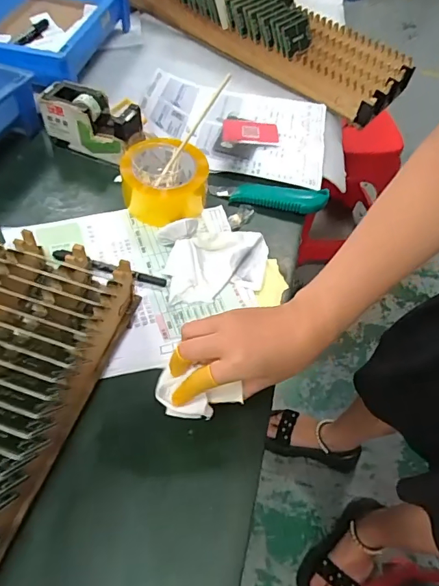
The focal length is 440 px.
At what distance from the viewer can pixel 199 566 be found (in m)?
0.368

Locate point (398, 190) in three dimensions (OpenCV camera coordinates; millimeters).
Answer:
(153, -88, 376)

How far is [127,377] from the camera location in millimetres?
440

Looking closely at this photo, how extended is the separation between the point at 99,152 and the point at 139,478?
0.433 m

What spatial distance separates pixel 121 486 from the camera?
1.251 ft

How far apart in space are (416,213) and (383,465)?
0.961 m

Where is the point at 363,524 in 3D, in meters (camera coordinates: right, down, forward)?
(0.300, 0.483, 0.932)

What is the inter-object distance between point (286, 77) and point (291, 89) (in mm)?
21

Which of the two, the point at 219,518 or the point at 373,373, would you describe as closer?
the point at 219,518

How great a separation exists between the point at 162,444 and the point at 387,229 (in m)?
0.277

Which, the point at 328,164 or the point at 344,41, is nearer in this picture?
the point at 328,164

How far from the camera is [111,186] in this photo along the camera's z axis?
0.602 metres

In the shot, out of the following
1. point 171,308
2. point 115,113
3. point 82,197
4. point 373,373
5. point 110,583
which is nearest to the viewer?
point 110,583

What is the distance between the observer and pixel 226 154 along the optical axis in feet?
2.098

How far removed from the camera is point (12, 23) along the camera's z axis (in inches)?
28.84

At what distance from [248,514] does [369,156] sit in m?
0.997

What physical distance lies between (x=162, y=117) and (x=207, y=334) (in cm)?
38.8

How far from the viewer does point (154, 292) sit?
0.499 m

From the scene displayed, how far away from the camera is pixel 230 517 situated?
386 mm

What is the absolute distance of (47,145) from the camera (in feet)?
2.017

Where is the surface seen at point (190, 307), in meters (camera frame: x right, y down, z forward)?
(-0.033, 0.016, 0.493)

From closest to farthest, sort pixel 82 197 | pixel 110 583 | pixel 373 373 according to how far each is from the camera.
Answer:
pixel 110 583 < pixel 82 197 < pixel 373 373

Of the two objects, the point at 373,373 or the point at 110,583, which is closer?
the point at 110,583
